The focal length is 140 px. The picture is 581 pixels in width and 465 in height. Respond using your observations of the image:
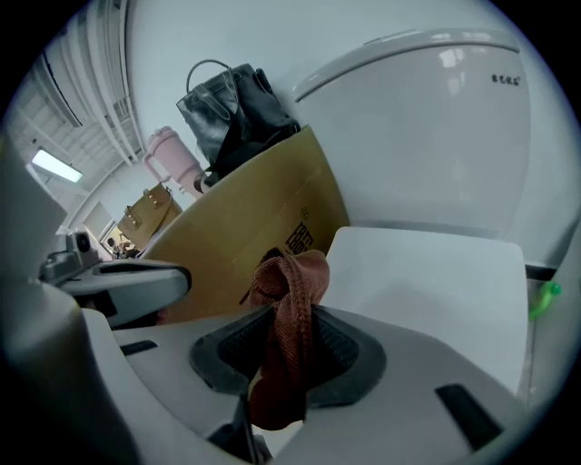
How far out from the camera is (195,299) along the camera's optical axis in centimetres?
19.8

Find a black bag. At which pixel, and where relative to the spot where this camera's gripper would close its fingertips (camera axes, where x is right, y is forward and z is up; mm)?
(231, 114), offset (-129, 133, 330)

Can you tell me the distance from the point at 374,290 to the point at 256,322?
18.0 centimetres

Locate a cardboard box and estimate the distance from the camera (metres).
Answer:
(264, 227), 0.288 metres

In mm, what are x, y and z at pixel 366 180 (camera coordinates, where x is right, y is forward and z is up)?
(135, 219, 100)

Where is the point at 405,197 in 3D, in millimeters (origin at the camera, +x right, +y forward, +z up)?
(196, 192, 66)

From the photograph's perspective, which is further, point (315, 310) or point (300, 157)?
point (300, 157)

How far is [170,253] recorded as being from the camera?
0.165 m

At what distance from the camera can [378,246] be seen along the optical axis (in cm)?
21.6

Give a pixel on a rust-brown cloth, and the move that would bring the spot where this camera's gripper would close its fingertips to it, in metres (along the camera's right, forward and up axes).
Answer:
(292, 276), offset (0.008, -0.007, 0.023)

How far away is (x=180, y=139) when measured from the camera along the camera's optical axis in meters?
0.273

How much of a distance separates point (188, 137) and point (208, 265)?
0.390 meters

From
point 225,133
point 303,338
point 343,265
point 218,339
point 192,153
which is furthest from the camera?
point 192,153

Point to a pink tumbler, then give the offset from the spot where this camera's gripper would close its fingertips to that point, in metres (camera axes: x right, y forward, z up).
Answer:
(173,160), offset (-0.303, 0.162, 0.253)

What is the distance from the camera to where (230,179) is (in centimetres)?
22.1

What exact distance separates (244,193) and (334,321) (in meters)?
0.244

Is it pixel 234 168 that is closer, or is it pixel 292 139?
pixel 234 168

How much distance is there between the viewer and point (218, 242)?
0.726 feet

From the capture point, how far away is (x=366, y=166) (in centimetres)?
20.1

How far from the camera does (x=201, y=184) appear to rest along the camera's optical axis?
0.724ft

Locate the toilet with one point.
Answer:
[427,281]

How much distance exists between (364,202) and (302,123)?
1.057 feet
